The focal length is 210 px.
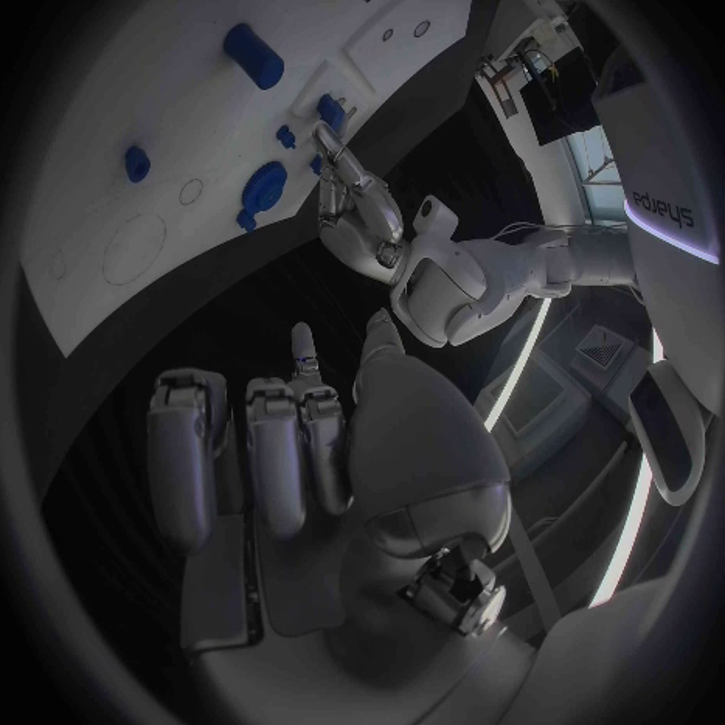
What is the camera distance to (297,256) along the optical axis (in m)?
0.690

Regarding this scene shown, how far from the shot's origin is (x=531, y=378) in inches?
77.19

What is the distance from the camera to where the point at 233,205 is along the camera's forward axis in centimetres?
18.4

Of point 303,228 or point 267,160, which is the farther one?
point 303,228

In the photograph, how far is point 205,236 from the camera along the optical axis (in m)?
0.180

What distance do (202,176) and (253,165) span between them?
0.062 metres

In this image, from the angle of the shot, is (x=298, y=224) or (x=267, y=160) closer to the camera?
(x=267, y=160)

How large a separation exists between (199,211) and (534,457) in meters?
2.792

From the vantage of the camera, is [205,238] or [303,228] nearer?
[205,238]

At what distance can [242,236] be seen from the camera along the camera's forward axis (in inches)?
10.20

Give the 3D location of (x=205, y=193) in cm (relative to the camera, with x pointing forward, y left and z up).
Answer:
(13.3, 14.3, 12.4)

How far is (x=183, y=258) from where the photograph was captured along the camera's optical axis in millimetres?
170

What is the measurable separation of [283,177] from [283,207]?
0.328 feet

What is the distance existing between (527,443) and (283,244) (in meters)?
2.647

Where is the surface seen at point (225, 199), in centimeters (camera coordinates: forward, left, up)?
(16.5, 14.3, 13.7)

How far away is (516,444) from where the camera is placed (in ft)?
6.288

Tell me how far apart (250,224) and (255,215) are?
35mm

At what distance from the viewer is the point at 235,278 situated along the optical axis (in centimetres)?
35.0

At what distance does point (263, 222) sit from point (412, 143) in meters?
0.523

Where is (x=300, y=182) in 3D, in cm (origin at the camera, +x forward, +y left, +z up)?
(26.6, 9.5, 22.2)

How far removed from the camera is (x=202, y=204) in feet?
0.458
